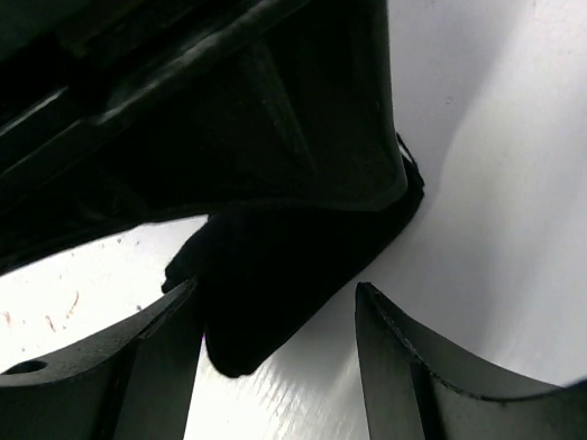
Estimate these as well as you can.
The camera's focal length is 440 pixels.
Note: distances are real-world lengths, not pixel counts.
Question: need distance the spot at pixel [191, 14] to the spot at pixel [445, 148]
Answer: Looks like 0.113 meters.

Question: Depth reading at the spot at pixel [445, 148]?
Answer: It's about 0.158 meters away.

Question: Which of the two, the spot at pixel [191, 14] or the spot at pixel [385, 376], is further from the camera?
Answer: The spot at pixel [385, 376] is the more distant one.

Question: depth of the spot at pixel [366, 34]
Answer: About 0.083 meters from the camera.

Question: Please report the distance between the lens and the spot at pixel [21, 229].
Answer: Depth: 0.077 meters.

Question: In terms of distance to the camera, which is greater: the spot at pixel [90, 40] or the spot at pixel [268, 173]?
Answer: I'd go with the spot at pixel [268, 173].

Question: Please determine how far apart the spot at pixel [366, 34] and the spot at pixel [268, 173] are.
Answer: About 0.036 meters apart.

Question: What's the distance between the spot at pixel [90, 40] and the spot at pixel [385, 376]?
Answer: It's about 0.087 meters.

